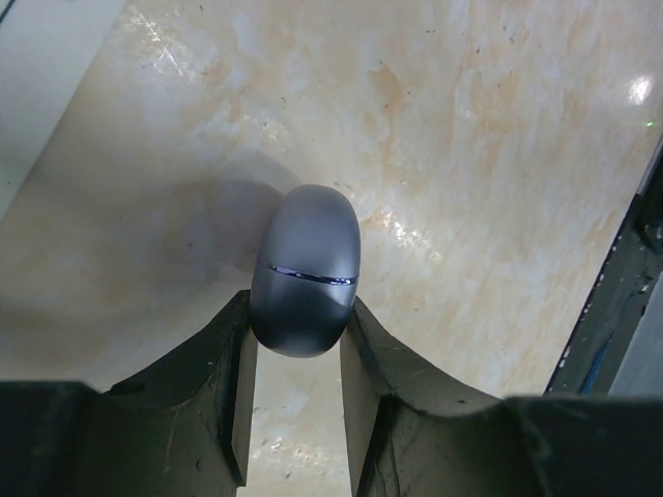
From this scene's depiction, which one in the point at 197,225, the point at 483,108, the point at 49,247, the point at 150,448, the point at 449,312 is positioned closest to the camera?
the point at 150,448

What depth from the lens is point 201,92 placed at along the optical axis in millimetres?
133

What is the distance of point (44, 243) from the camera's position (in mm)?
115

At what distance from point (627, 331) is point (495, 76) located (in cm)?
32.3

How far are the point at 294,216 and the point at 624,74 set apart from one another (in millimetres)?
308

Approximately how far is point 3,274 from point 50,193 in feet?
0.081

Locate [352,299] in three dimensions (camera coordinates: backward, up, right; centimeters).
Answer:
(-11.4, -1.3, 0.5)

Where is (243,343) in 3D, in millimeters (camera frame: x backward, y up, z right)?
(-106, -23, -21)

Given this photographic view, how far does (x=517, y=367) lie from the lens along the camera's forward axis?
12.54 inches

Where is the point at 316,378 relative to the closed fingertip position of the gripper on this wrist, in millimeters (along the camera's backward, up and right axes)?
(-46, -37, 5)

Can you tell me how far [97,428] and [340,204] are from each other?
0.089 metres

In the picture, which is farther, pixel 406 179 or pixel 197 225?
pixel 406 179

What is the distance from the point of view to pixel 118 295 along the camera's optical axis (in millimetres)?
132

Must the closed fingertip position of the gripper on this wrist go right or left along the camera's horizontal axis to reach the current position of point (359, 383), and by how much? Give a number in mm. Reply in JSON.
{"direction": "right", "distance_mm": 18}

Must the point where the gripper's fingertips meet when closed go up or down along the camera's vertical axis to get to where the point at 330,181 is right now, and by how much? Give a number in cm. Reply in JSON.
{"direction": "up", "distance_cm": 4.5}

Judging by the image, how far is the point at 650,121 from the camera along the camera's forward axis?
0.360 metres

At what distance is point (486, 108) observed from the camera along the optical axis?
225 mm

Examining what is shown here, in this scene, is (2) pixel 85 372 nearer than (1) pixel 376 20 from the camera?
Yes

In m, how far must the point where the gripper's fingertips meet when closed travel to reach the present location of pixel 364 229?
0.057

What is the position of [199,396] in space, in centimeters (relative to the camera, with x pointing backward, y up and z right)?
(-6.6, -2.2, -2.0)

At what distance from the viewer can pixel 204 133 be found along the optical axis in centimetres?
13.7

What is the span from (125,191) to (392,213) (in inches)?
4.49

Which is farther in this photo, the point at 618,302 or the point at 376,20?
the point at 618,302

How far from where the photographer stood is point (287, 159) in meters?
0.159

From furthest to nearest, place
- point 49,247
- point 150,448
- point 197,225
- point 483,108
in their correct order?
1. point 483,108
2. point 197,225
3. point 49,247
4. point 150,448

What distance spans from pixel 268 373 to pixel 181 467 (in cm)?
12.2

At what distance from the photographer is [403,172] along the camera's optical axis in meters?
0.199
